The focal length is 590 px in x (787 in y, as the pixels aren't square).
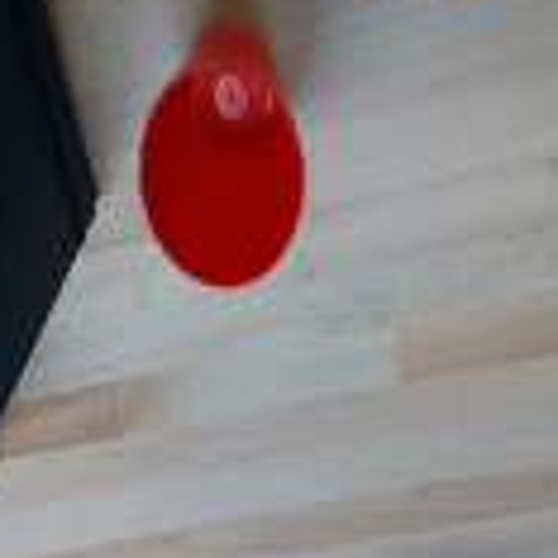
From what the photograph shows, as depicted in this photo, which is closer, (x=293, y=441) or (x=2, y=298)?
(x=2, y=298)

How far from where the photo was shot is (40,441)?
391mm

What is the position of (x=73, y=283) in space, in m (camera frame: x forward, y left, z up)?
(0.351, 0.122, -0.002)

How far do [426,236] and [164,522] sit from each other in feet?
0.761

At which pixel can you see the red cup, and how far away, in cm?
(221, 178), 30.1 cm

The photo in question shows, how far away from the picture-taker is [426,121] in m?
0.320

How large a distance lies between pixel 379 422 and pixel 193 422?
0.122 metres

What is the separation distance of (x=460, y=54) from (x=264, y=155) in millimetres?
109

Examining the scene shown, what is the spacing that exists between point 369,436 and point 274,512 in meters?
0.080

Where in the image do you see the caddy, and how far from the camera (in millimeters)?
(21, 183), 249 millimeters

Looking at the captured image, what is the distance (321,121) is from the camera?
0.321m

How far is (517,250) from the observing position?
346 millimetres

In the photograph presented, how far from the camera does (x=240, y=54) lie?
0.250m

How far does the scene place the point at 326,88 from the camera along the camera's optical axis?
315 millimetres

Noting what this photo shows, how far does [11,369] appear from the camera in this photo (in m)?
0.230

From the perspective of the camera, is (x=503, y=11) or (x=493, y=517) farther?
(x=493, y=517)

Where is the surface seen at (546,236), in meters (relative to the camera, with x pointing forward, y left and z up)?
(0.343, -0.154, 0.019)

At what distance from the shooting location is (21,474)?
0.400m
